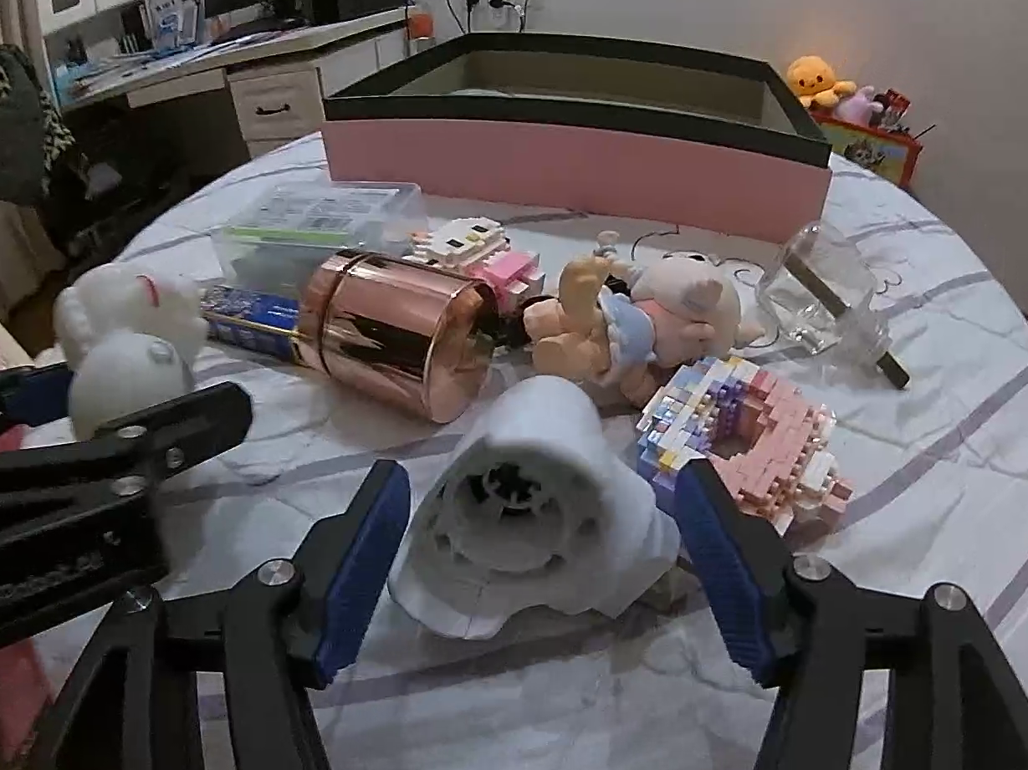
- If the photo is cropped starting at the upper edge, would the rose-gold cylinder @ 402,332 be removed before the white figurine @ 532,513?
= yes
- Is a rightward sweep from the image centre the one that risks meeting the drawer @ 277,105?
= no
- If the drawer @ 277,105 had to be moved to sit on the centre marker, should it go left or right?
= right
